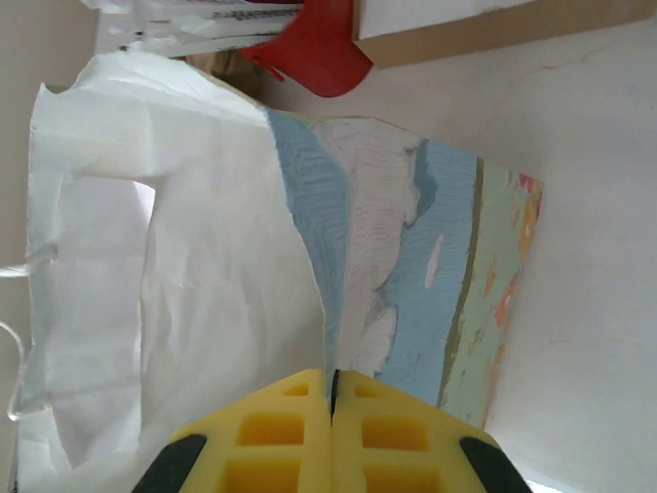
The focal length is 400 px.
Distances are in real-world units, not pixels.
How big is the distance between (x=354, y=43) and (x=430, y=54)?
67mm

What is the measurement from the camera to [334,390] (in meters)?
0.079

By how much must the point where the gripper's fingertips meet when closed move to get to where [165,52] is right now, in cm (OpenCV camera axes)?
(-10.9, -16.3, 17.4)

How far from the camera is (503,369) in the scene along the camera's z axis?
0.315 metres

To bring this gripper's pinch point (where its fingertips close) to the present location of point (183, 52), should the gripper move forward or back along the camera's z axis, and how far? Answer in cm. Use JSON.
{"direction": "forward", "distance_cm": 18.2}

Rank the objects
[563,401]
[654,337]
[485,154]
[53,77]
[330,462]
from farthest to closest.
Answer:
[53,77], [485,154], [563,401], [654,337], [330,462]

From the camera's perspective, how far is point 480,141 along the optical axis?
333 millimetres

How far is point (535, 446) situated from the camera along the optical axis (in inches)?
11.90

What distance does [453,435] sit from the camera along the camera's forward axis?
0.063 metres

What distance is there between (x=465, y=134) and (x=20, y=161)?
27.17 inches

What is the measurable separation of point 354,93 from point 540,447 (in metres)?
0.343

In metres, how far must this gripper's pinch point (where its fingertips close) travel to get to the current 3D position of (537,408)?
0.277

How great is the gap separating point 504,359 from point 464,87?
227 mm

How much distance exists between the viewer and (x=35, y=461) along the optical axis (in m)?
0.162

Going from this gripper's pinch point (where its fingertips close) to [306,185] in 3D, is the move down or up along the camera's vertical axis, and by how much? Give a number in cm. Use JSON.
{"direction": "up", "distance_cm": 4.6}

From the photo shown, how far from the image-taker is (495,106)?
32.9 cm

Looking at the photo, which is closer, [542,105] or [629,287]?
[629,287]

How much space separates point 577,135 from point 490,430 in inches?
9.36

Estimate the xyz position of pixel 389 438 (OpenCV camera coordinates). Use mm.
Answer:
(11, 34, 71)

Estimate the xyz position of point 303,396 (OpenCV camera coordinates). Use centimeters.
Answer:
(-0.4, 2.9, 7.7)

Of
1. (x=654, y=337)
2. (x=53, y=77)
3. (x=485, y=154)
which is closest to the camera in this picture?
(x=654, y=337)

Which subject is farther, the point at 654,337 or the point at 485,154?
the point at 485,154

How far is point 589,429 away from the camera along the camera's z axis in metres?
0.286

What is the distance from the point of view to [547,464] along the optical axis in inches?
11.73

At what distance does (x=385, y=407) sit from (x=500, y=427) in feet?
0.972

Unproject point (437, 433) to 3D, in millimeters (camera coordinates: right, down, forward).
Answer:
(18, 30, 64)

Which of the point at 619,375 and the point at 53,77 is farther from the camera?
the point at 53,77
